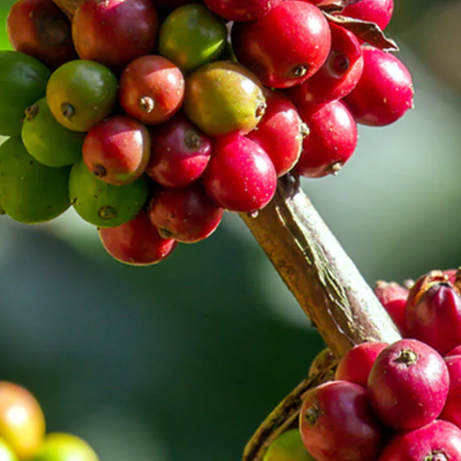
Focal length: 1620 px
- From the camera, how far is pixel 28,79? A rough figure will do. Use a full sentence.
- Along the camera's viewing axis, pixel 28,79 is 241mm out.
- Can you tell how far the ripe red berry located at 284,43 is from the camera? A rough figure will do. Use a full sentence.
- Measured from the camera, the ripe red berry located at 284,43 is 225mm away.
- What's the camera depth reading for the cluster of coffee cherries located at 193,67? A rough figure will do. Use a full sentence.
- In camera coordinates, the cluster of coffee cherries located at 193,67 has a depth of 229mm.
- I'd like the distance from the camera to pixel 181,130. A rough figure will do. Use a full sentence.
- The range from the camera to pixel 181,130 is 229mm.
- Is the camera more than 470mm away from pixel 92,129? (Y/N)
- N.
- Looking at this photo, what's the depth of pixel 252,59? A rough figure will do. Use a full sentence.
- Looking through the camera, pixel 252,59 is about 231mm away.
